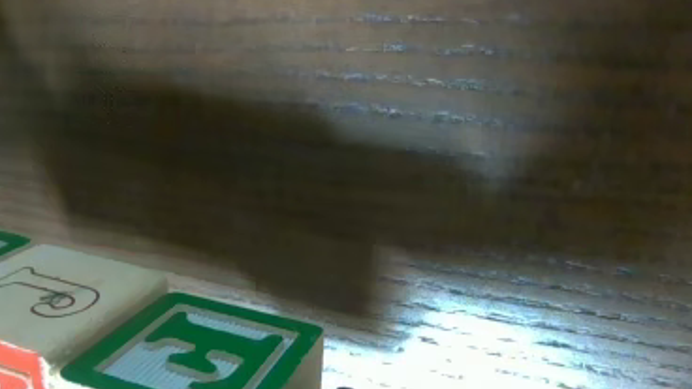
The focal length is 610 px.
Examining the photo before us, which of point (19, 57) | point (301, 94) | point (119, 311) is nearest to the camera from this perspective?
point (119, 311)

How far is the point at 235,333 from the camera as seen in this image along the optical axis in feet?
0.316

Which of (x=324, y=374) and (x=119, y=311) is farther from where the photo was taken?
(x=324, y=374)

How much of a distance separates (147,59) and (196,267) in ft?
0.156

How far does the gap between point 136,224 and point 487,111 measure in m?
0.084

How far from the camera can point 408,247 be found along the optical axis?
118mm

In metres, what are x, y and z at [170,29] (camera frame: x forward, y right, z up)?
(0.128, -0.037, 0.035)

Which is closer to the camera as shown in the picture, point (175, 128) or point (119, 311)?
point (119, 311)

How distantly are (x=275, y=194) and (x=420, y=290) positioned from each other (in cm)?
3.5

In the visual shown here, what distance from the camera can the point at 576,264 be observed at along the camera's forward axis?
0.352 feet

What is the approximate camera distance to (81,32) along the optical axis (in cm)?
13.7

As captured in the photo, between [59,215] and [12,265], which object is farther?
[59,215]

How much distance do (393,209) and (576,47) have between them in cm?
4.2

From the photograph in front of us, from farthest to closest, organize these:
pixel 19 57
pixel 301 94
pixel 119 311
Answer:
pixel 19 57, pixel 301 94, pixel 119 311

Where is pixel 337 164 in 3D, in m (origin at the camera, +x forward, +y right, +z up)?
(0.120, -0.002, 0.006)

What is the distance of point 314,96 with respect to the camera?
0.390 ft

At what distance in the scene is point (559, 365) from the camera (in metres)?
0.112

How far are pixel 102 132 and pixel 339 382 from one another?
7.9 cm

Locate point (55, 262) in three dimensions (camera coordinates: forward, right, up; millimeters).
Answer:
(106, -52, -12)

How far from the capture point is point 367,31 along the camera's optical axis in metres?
0.113

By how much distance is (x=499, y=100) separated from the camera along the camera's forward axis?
10.7 centimetres

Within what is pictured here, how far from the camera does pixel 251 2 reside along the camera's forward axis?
12.0 cm

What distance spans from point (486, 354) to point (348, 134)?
4.9 cm
